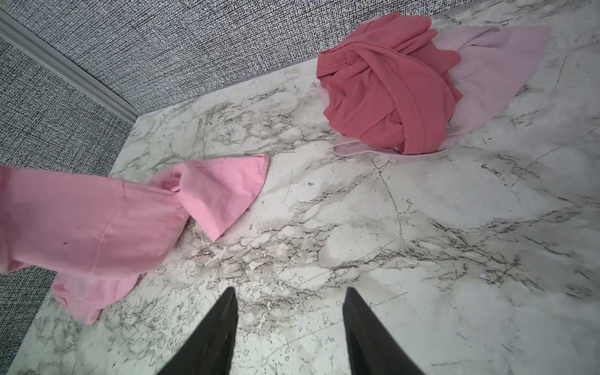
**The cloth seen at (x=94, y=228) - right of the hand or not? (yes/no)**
No

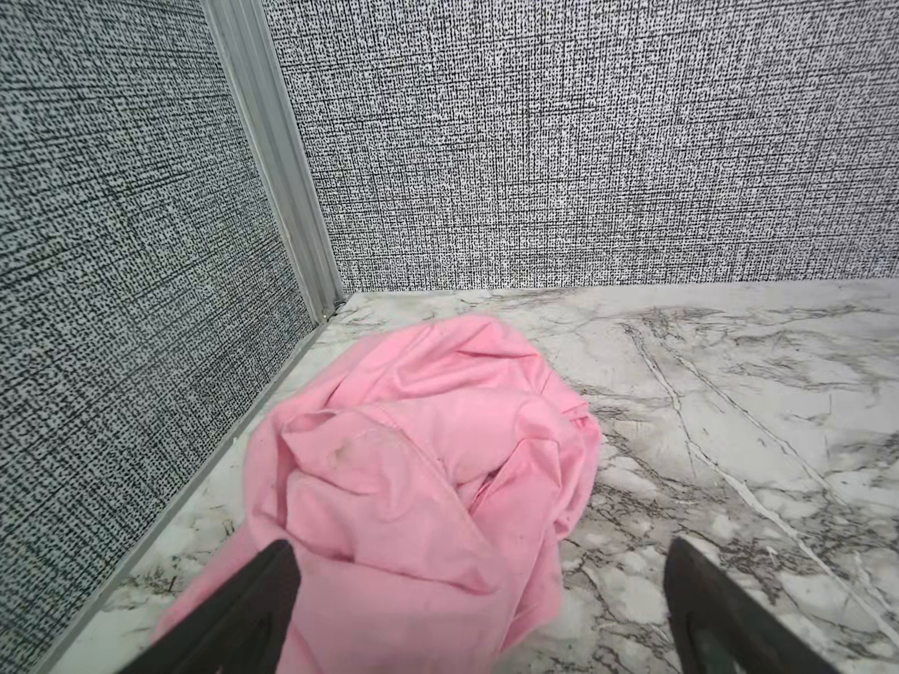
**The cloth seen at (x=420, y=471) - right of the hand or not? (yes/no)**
No

